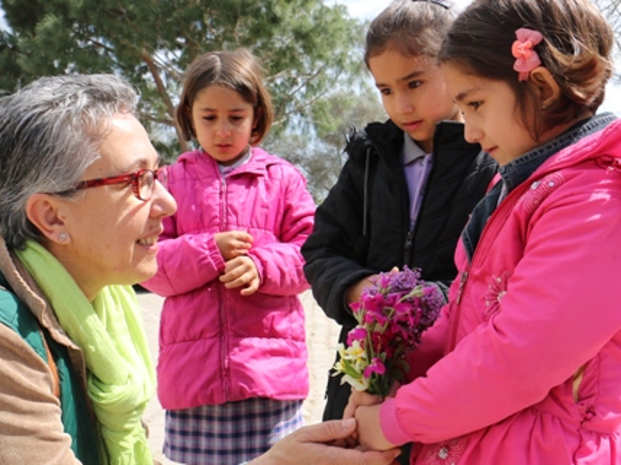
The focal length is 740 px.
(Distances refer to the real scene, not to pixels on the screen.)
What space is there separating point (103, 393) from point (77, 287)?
0.28m

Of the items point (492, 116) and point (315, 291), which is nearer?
point (492, 116)

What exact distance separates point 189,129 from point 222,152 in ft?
1.20

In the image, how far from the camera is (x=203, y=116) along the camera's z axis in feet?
10.2

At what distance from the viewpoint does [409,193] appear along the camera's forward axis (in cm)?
226

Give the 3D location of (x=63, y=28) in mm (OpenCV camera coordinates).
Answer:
(-5933, -4902, 17788)

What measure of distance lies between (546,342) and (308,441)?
675 mm

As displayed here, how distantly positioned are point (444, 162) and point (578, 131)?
554mm

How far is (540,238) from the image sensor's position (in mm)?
1509

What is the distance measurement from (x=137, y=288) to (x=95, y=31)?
647 centimetres

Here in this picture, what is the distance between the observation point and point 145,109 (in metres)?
17.9

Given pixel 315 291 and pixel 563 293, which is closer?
pixel 563 293

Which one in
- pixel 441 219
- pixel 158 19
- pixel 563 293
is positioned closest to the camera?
pixel 563 293

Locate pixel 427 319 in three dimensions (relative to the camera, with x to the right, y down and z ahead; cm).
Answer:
(29, 21, 180)

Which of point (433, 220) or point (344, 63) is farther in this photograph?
point (344, 63)

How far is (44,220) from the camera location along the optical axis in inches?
72.8

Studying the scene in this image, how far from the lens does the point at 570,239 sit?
57.2 inches

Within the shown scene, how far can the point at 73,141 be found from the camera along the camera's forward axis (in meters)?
1.80

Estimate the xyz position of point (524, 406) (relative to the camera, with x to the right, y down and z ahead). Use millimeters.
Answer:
(440, 358, 1505)

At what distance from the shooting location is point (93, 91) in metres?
1.90

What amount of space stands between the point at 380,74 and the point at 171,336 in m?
1.38

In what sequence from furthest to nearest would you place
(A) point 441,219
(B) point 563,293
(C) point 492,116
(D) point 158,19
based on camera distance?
1. (D) point 158,19
2. (A) point 441,219
3. (C) point 492,116
4. (B) point 563,293

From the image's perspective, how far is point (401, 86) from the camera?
2234 mm
